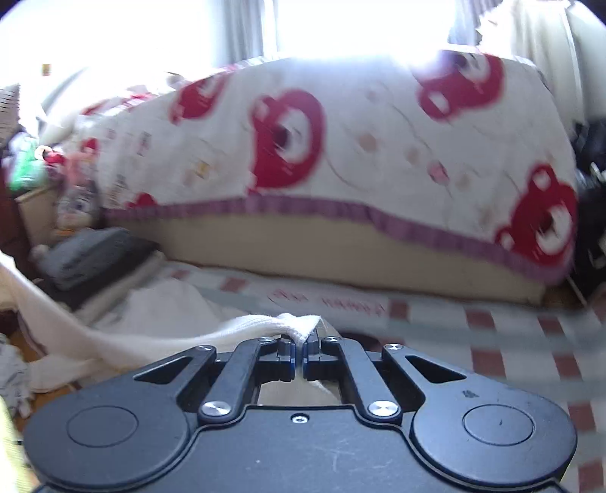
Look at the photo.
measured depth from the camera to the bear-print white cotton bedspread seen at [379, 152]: 20.3 in
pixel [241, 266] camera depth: 31.0 in
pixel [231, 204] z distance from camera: 27.6 in
